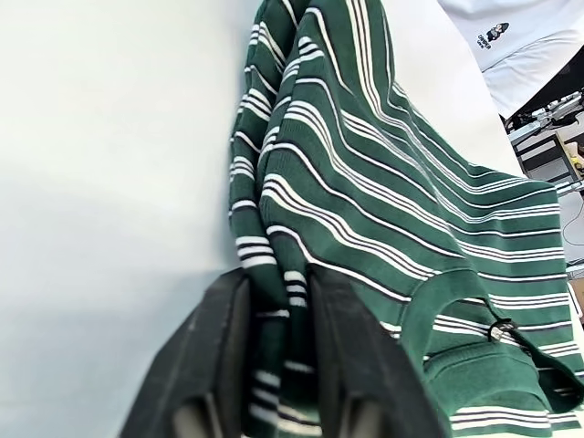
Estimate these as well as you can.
At which pixel can you see any shirt, and how far away, in mm? Answer: (365,182), 140 millimeters
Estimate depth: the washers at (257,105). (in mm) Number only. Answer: washers not visible
Point (168,311) — depth (mm)? Number only. Answer: 83
From the camera, how far is point (505,357) (mm)? Number only. Answer: 140
